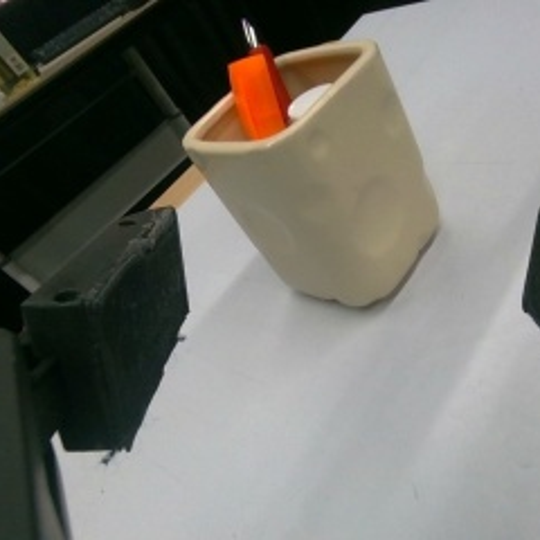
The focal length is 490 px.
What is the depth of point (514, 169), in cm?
28.7
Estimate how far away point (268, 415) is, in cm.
23.8
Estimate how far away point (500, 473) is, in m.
0.17
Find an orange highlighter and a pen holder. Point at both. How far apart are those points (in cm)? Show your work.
Orange highlighter: pixel (259, 91), depth ≈ 23.1 cm
Pen holder: pixel (322, 187), depth ≈ 20.2 cm
Gap across the image ≈ 5.9 cm
Depth gap = 23.1 - 20.2 = 2.9 cm
Straight-line distance = √(gap across the image² + depth gap²) = √(5.9² + 2.9²) = 6.6 cm
